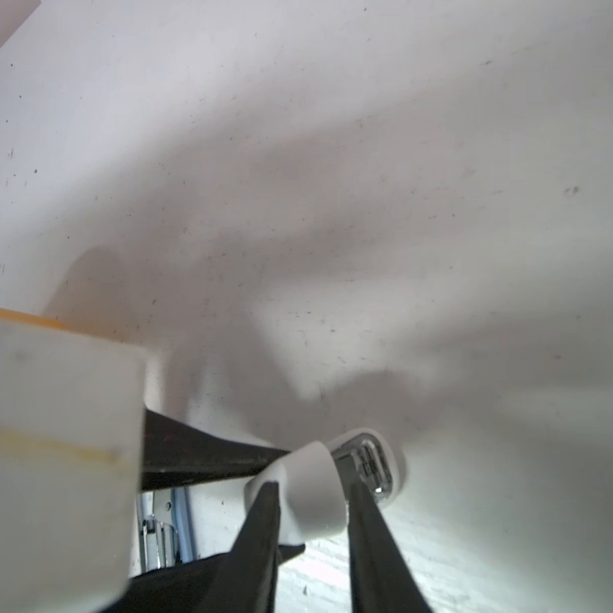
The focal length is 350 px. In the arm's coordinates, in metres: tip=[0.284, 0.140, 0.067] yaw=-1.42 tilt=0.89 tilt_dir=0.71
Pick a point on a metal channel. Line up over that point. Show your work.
Metal channel: at (371, 466)
Where the gripper would land: (329, 488)
Gap right in the picture ≈ -0.002 m
Gap up in the picture ≈ 0.000 m
Picture right, in the arm's axes = (cos(yaw), sin(yaw)) = (cos(-1.42), sin(-1.42)) = (0.150, -0.989)
Picture up, in the arm's axes = (-sin(yaw), cos(yaw)) = (0.989, 0.150)
Move = gap right × picture right + gap up × picture up = -0.002 × (0.150, -0.989) + 0.000 × (0.989, 0.150) = (0.000, 0.002) m
Goal = tip + move = (0.284, 0.140) + (0.000, 0.002) = (0.284, 0.142) m
Distance to move = √(0.000² + 0.002²) = 0.002 m
Lined up before the move (within 0.02 m)? 0.002 < 0.02, so yes
